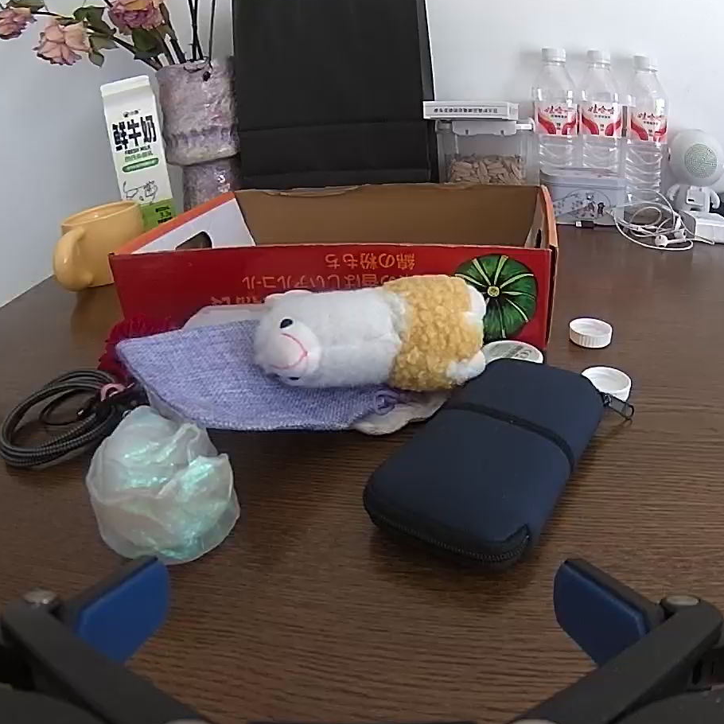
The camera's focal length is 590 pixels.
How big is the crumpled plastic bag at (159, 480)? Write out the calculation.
Real size ≈ 6.9 cm
Opposite edges: (139, 405), (182, 563)
Apparent size = √((182 - 139)² + (563 - 405)²) = 164 px
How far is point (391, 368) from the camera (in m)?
0.290
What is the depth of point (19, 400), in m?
0.383
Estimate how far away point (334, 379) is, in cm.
29.0
